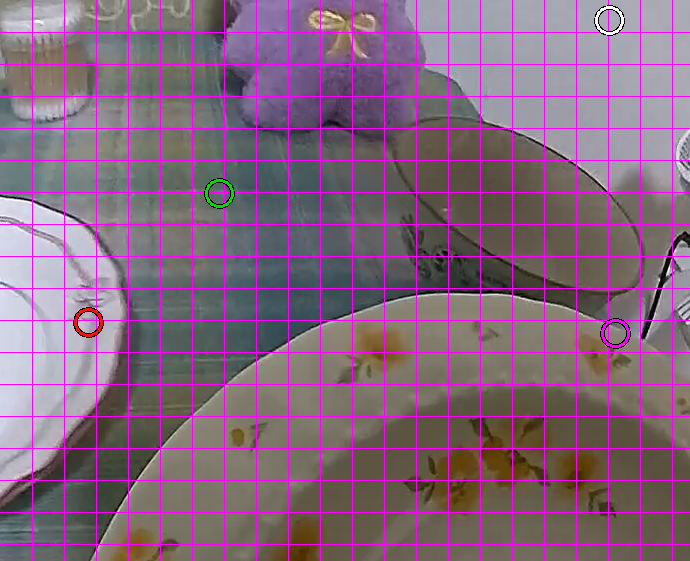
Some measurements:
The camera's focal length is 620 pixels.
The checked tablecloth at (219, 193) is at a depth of 13 inches.
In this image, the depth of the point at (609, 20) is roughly 21 inches.
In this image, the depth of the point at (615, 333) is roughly 6 inches.
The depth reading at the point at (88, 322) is 8 inches.
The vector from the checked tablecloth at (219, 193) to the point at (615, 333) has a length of 9 inches.
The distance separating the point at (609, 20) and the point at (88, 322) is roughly 22 inches.
